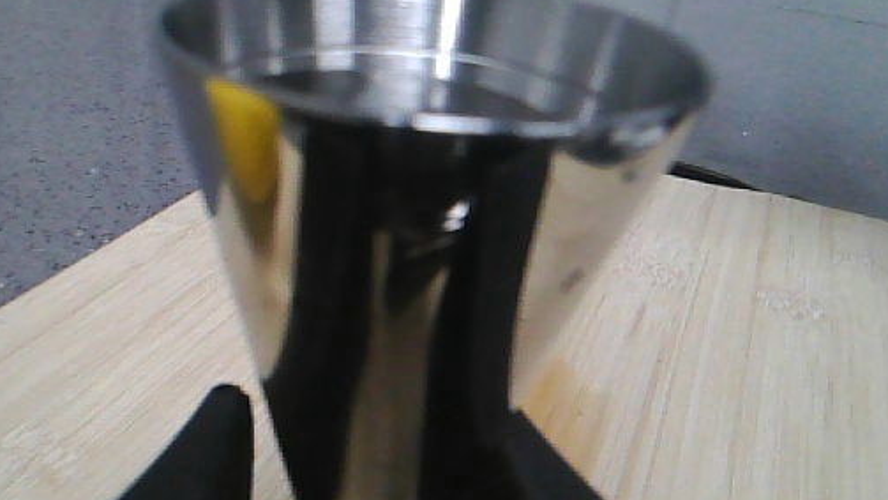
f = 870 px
jaw alignment to the jigger at (428, 147) = Right: 0.4 cm, up: 5.5 cm
